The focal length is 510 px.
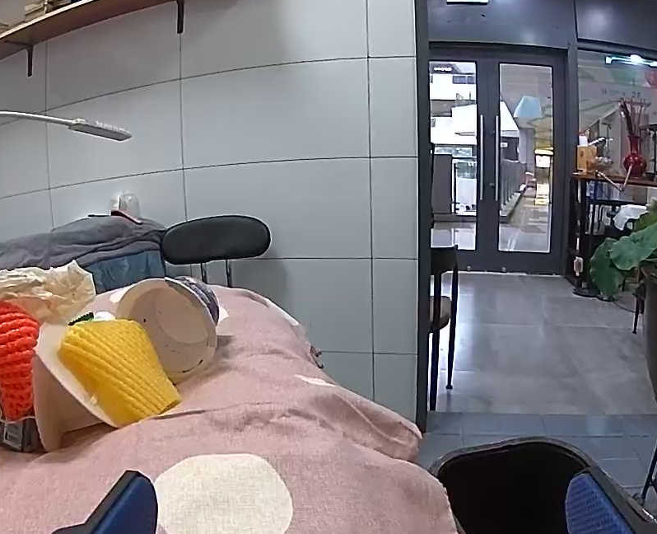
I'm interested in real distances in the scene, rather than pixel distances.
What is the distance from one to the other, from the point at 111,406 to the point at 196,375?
0.090m

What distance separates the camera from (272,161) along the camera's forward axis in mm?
1496

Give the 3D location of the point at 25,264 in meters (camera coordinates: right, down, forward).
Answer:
(-0.675, -0.027, 0.987)

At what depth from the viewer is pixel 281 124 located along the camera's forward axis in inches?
57.72

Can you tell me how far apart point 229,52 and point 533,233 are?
3603mm

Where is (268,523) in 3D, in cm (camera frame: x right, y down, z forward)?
(-2.9, 11.6, 20.9)

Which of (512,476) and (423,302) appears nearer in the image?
(512,476)

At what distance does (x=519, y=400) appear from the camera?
6.745 ft

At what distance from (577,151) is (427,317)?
130.98 inches

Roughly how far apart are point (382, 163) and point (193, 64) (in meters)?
0.684

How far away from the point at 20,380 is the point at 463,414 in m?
1.622

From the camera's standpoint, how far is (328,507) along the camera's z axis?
8.97 inches

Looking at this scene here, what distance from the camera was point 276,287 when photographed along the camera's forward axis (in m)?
1.569

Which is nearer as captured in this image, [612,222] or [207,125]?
[207,125]

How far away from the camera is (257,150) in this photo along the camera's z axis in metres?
1.498

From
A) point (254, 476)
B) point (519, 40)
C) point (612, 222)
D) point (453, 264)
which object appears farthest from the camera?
point (519, 40)

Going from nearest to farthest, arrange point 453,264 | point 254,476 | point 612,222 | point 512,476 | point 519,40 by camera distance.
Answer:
point 254,476 < point 512,476 < point 453,264 < point 612,222 < point 519,40

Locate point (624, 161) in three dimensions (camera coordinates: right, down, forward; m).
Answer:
(2.584, -1.015, 3.889)

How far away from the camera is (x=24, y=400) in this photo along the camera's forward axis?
11.37 inches

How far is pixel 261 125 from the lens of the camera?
58.30 inches

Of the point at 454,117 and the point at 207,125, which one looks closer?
the point at 207,125

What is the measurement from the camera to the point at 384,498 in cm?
25.7

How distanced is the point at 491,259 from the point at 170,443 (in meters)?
4.495
